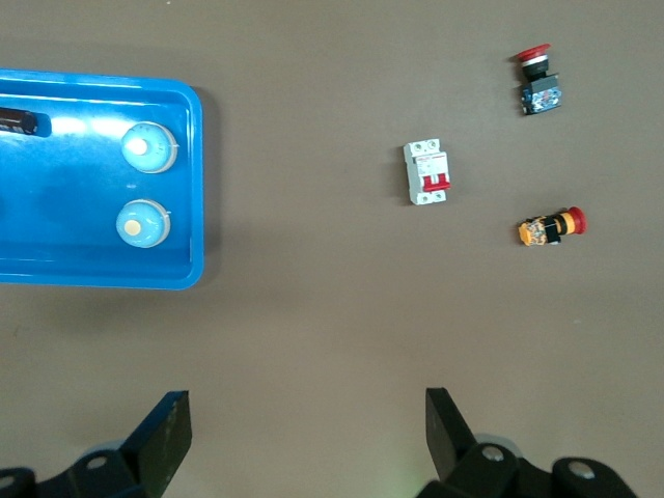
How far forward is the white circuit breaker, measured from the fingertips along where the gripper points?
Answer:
Looks like 12.8 in.
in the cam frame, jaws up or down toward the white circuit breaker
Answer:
The gripper should go up.
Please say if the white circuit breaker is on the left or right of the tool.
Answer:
From what I can see, right.
